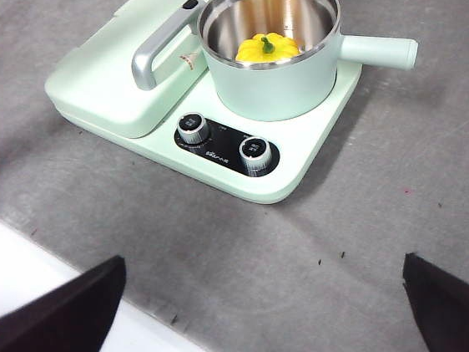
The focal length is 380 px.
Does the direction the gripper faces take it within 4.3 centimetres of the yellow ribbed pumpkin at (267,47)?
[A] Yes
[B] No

B

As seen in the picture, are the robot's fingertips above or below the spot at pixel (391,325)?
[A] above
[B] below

A

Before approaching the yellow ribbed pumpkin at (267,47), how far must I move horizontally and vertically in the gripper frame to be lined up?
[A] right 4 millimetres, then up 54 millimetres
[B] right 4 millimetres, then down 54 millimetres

A

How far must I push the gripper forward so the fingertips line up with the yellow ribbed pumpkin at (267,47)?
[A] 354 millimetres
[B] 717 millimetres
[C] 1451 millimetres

A

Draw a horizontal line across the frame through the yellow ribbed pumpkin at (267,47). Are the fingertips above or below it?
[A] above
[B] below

B

